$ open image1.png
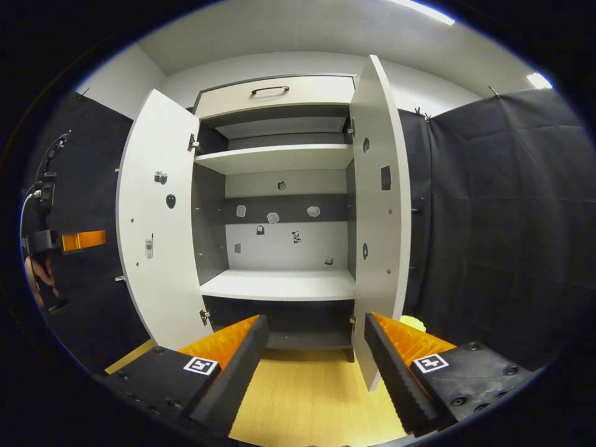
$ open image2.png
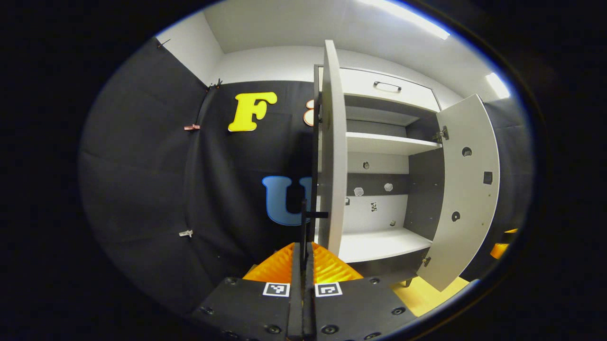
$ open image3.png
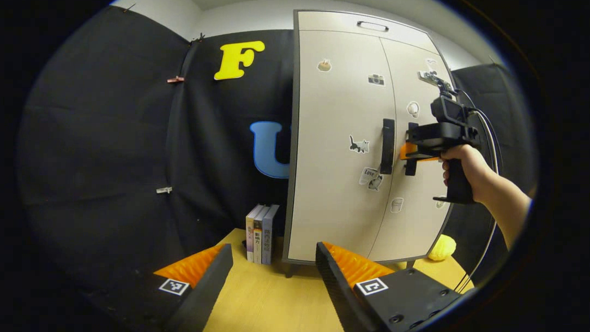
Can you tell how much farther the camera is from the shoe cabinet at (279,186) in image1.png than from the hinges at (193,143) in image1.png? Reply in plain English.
I'd say 282 mm.
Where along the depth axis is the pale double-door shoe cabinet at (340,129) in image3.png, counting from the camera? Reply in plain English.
Looks like 411 mm.
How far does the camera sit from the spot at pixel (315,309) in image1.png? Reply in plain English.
I'd estimate 743 mm.
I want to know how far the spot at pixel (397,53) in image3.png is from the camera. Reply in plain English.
360 mm or so.
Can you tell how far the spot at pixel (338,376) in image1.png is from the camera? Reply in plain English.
442 mm from the camera.
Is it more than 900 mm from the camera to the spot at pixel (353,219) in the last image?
no
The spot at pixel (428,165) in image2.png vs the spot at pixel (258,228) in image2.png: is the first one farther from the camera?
no
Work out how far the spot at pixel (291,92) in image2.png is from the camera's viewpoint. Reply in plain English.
The depth is 855 mm.
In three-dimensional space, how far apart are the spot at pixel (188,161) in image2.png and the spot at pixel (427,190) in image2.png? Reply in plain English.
Roughly 1217 mm.
